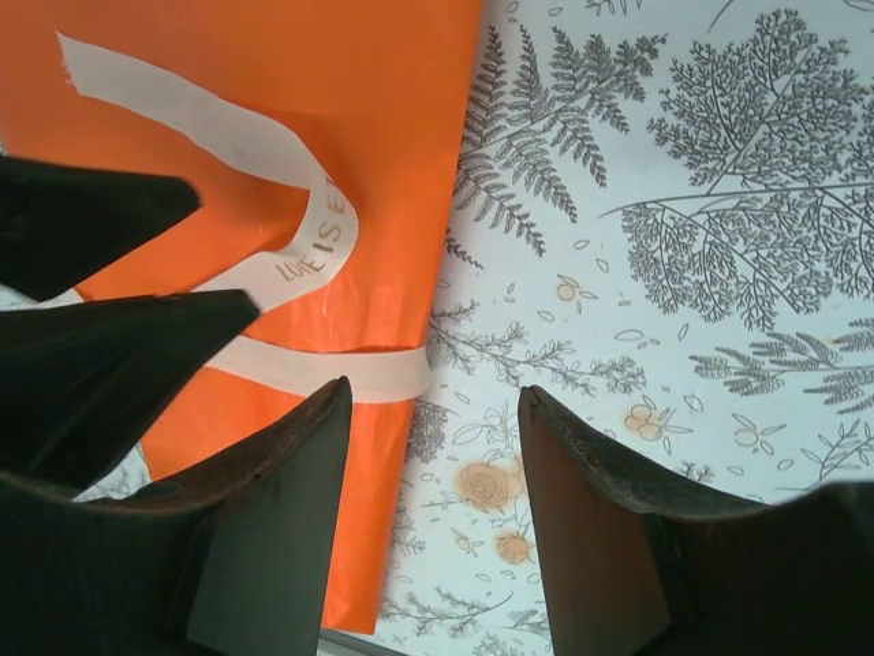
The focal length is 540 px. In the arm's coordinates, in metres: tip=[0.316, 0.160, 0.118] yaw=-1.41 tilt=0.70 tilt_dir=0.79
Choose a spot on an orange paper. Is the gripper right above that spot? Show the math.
Orange paper: at (365, 78)
Going straight down, the gripper lands at: (541, 302)
Offset right in the image ≈ -0.059 m
Offset up in the image ≈ 0.090 m
Image right, in the arm's axes = (cos(yaw), sin(yaw)) = (cos(-1.41), sin(-1.41)) = (0.160, -0.987)
Image up, in the arm's axes = (-sin(yaw), cos(yaw)) = (0.987, 0.160)
Move = offset right · image right + offset up · image up = -0.059 · (0.160, -0.987) + 0.090 · (0.987, 0.160) = (0.079, 0.073) m
New position = tip + move = (0.316, 0.160) + (0.079, 0.073) = (0.395, 0.233) m
Length of the move = √(0.079² + 0.073²) = 0.108 m
Lined up (within 0.02 m)? 0.108 ≥ 0.02, so no
